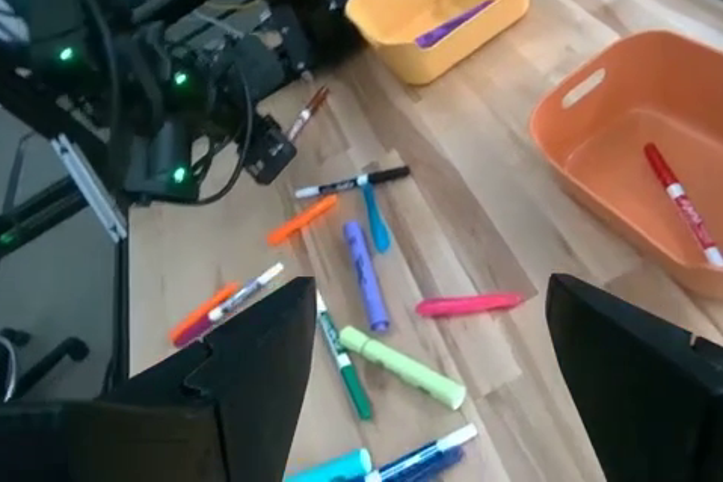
**Question:** Rotate this picture by 180°. Which side is the pale purple marker @ column 376, row 313 on relative to the red marker @ column 664, row 174, left or right?
A: right B: left
**Answer:** A: right

**Question:** Does hugging the left side of the frame give less or more clearance from the red marker @ column 664, row 174 than hugging the right side?
A: more B: less
**Answer:** A: more

**Question:** Which of the pale purple marker @ column 376, row 313 or the red marker @ column 664, row 174 survives longer if the picture is cropped downward from its top?
A: the red marker B: the pale purple marker
**Answer:** B: the pale purple marker

